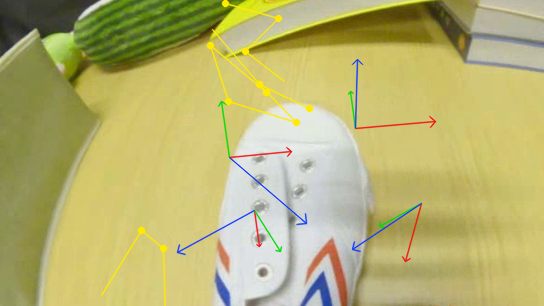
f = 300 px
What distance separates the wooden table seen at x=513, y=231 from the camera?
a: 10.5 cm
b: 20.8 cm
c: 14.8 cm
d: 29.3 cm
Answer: c
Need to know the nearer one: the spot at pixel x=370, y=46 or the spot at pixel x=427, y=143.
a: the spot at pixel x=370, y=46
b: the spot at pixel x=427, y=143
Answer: b
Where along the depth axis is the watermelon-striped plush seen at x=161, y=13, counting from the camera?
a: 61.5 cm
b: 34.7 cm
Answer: b
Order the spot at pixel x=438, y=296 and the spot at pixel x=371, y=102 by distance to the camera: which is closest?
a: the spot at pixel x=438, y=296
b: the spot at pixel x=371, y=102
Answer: a
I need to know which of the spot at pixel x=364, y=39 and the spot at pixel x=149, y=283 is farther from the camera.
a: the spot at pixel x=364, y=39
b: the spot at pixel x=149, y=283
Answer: a
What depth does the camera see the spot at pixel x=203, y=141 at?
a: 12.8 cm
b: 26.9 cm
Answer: b
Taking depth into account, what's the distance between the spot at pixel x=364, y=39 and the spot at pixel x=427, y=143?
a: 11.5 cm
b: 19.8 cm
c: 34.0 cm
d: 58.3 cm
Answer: b
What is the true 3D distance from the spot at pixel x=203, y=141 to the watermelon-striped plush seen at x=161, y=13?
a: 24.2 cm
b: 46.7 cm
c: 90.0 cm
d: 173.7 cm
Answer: a
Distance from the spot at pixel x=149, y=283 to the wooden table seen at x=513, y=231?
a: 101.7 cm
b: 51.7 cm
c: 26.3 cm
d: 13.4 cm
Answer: c
